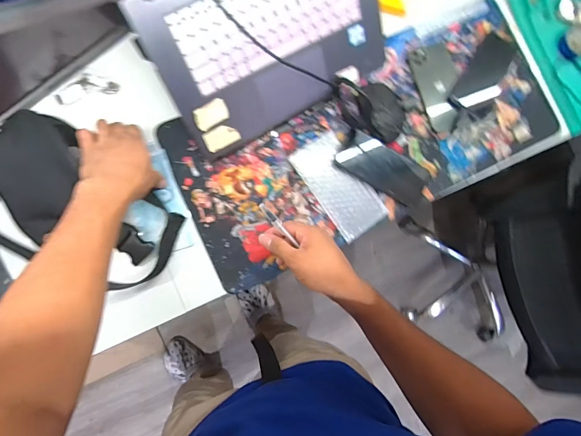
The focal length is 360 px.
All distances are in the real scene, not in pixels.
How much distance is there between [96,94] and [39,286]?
1.216 ft

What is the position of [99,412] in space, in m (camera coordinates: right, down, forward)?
(-0.629, 0.639, 1.172)

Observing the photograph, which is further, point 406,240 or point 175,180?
point 406,240

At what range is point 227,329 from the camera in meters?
1.272

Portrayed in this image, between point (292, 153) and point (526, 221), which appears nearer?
point (292, 153)

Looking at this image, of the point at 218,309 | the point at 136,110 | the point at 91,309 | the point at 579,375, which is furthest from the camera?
the point at 218,309

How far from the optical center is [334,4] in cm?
52.0

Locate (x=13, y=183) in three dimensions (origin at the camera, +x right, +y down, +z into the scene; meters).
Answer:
(-0.382, -0.047, 0.490)

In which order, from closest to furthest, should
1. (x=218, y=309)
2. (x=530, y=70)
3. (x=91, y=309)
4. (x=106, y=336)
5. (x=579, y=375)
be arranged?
1. (x=91, y=309)
2. (x=106, y=336)
3. (x=530, y=70)
4. (x=579, y=375)
5. (x=218, y=309)

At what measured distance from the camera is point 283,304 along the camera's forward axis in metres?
1.327

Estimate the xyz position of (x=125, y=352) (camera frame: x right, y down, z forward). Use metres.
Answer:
(-0.572, 0.465, 1.234)

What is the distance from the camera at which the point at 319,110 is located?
0.606 m

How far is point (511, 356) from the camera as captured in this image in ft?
4.539

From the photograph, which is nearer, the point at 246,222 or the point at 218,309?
the point at 246,222

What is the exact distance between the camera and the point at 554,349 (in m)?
0.897

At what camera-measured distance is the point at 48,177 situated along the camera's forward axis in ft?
1.560

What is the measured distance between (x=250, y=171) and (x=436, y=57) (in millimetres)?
385

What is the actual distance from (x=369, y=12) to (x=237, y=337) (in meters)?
1.167

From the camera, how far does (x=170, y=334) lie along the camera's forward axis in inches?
49.18

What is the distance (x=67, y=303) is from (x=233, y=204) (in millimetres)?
304

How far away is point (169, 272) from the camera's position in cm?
55.2

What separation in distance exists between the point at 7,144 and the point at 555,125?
0.901 meters

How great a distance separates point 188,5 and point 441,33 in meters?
0.445
